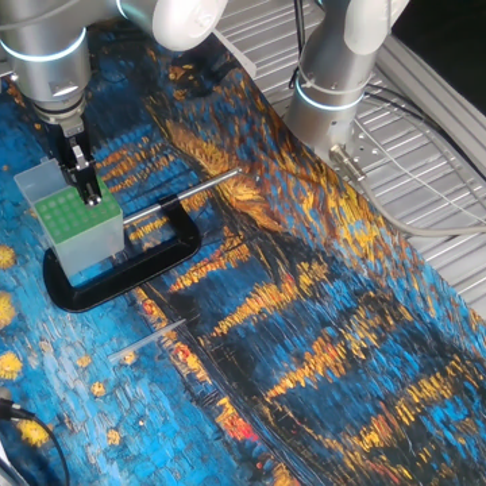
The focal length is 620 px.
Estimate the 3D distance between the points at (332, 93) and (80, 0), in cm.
55.1
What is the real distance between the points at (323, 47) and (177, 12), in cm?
45.2
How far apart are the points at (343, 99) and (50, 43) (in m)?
0.584
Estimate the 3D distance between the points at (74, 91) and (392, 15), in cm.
51.3
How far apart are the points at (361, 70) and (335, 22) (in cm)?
11.1
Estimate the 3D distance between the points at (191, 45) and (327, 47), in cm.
40.4
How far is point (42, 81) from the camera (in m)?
0.739
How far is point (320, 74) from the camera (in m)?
1.055
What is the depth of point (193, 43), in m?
0.690
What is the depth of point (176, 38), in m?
0.664
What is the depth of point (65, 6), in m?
0.663
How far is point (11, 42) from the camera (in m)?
0.695
